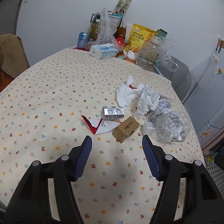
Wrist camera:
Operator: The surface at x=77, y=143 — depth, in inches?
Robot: Around 7.1 in.
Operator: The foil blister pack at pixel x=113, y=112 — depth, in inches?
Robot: Around 8.6 in.
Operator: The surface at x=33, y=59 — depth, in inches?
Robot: Around 39.8 in.
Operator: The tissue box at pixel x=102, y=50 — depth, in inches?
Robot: Around 18.3 in.
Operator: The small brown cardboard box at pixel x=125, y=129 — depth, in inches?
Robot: Around 7.6 in.
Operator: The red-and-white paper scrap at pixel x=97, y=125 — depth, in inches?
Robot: Around 8.5 in.
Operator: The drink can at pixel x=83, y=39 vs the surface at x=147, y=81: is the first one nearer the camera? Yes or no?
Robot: No.
